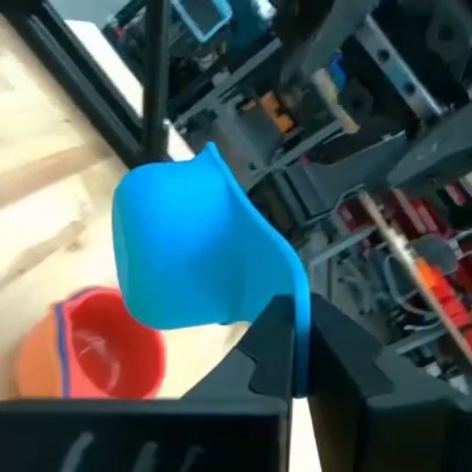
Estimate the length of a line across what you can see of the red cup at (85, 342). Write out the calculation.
Actual size ~ 8.5 cm
Opposite edges: (24, 342), (163, 342)
Apparent size = 163 - 24 = 139 px
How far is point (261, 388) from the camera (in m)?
0.06
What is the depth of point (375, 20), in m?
0.20
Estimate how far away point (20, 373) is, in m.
0.25
